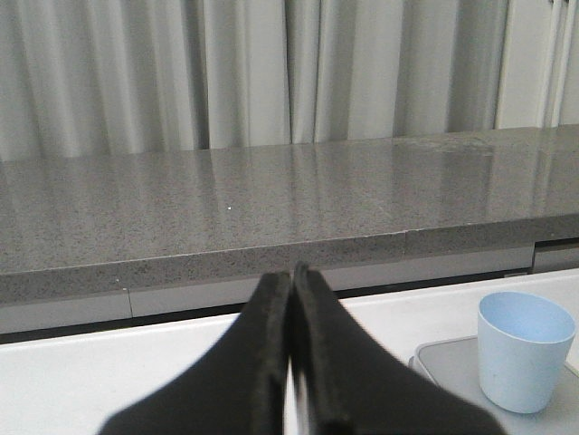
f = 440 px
- In three-dimensional space, how far apart are the spot at pixel (90, 67) and the cup located at (525, 348)?
- ~1067 mm.
- Quick one: depth of the spot at pixel (212, 359)?
- ~77 mm.
- Is the cup located at (525, 348) less than 200 mm out from the lens? (yes/no)
- No.
- Give the depth of the spot at pixel (350, 39) relative to the camera.
- ~1173 mm.
- which one is more distant the spot at pixel (265, 330) or the spot at pixel (90, 67)
- The spot at pixel (90, 67).
